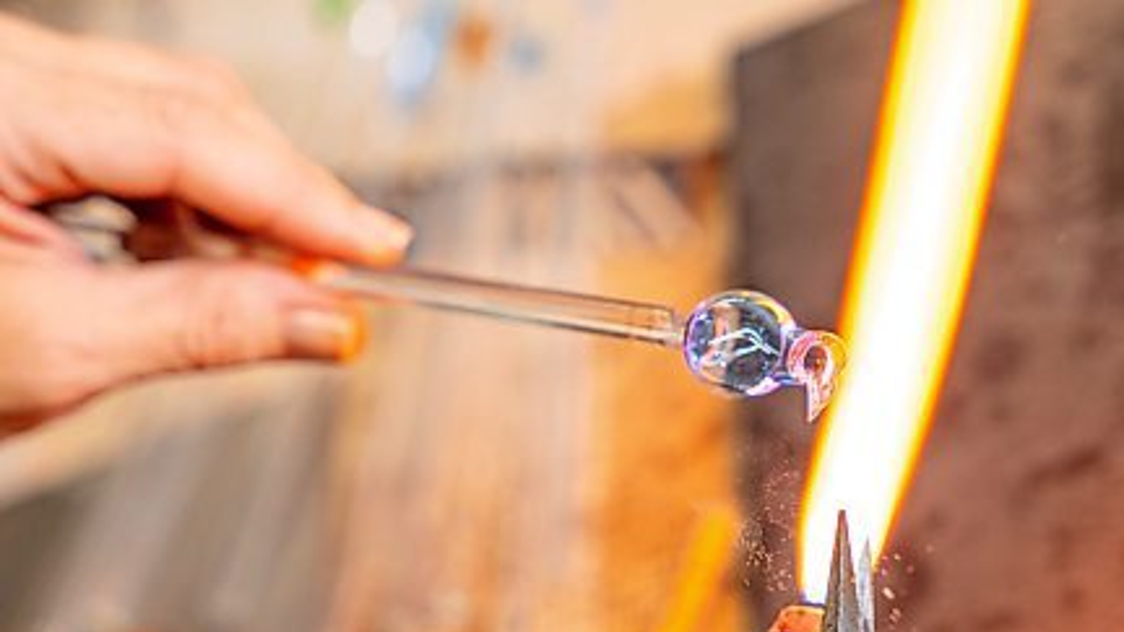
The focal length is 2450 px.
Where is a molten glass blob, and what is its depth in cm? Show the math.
Location: (761, 349)
Endpoints: (688, 323), (839, 375)
Size in pixels = √((839 − 688)² + (375 − 323)²) = 160 px
Physical size ≈ 3.1 cm
Depth = focal length × physical size / size in pixels = 2450 × 3.1 / 160 = 47.5 cm
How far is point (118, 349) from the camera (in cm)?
58.8
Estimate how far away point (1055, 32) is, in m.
0.671
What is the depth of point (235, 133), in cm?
57.9
